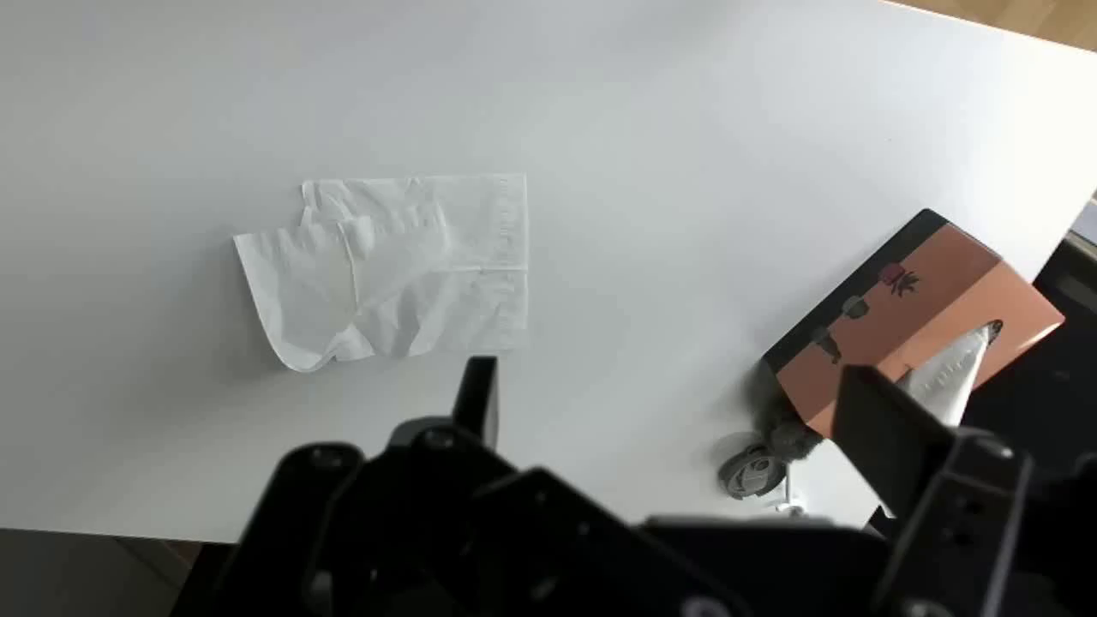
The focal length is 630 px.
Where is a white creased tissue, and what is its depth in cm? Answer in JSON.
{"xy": [393, 275], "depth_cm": 65.5}
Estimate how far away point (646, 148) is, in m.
0.61
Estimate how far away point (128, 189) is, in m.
0.59
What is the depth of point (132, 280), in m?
0.64
